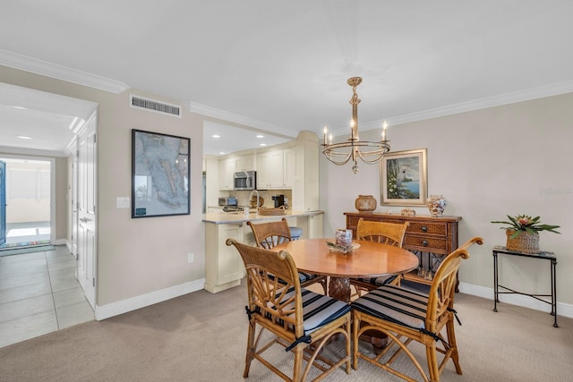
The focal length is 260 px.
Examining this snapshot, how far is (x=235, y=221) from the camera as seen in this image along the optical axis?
3.31 metres

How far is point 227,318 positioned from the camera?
2.58 m

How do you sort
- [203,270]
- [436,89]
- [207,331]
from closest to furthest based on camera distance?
[207,331] → [436,89] → [203,270]

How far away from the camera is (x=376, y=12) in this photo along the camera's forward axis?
1.59 metres

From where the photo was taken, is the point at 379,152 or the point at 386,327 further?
the point at 379,152

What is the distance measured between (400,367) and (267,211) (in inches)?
105

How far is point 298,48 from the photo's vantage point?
200 centimetres

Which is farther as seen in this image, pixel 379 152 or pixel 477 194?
pixel 477 194

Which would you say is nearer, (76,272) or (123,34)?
(123,34)

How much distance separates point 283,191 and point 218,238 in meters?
2.82

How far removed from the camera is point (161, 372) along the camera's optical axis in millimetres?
1797

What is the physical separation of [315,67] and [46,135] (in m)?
4.96

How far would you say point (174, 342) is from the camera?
2.17m

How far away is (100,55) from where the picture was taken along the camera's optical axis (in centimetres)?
212

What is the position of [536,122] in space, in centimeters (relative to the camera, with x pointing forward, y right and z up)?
(282, 276, 76)

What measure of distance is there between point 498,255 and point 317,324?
9.15ft

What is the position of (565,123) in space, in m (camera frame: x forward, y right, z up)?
(2.68, 2.92, 0.71)

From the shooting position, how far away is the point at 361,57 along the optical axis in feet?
6.98

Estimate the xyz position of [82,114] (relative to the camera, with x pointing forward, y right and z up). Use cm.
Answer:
(295, -234, 88)

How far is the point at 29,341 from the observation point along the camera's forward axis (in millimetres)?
2188

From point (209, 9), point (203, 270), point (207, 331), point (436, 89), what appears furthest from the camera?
point (203, 270)

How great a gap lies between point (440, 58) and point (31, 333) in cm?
433

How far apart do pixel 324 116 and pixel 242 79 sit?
1.61m
